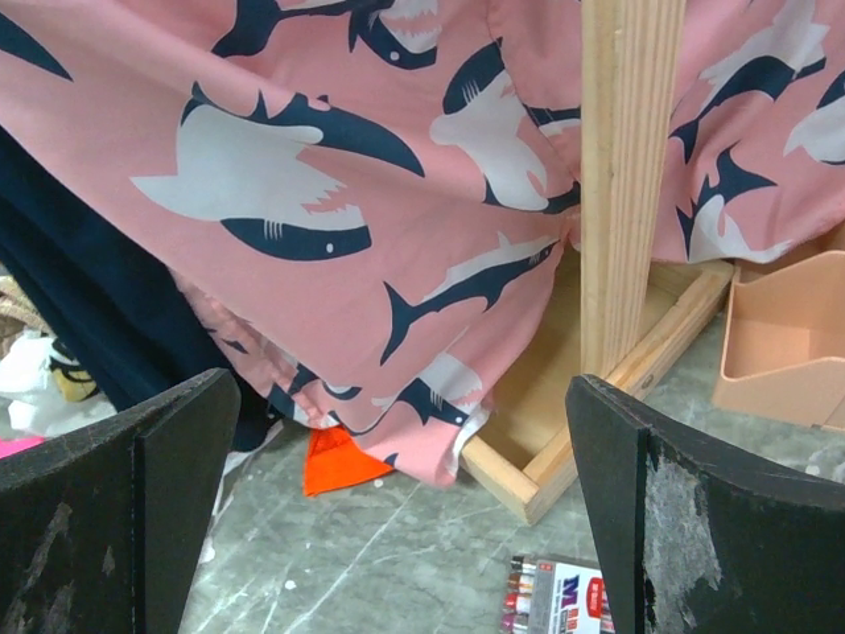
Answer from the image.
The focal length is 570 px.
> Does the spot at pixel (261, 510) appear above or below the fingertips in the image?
below
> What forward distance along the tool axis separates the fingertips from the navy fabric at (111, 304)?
128 mm
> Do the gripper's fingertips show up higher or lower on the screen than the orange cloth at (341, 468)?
higher
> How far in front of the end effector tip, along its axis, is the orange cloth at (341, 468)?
114 mm
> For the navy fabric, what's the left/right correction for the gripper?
170 mm to the left
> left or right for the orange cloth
left
